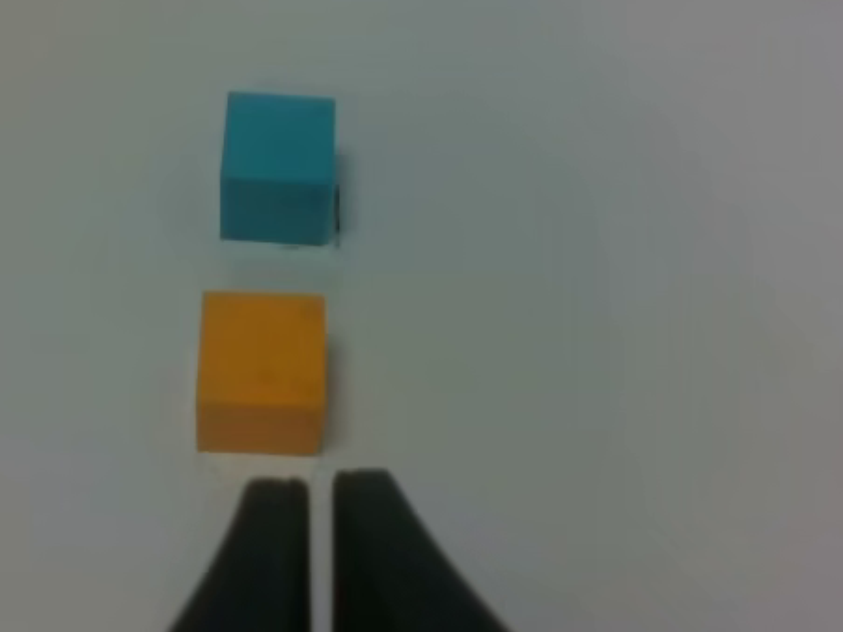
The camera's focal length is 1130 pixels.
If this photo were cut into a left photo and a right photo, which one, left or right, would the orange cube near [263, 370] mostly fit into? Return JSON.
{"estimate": "left"}

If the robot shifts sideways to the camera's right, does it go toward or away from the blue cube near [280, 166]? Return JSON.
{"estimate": "away from"}

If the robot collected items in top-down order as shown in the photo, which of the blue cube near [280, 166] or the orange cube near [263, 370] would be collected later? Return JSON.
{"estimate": "the orange cube"}

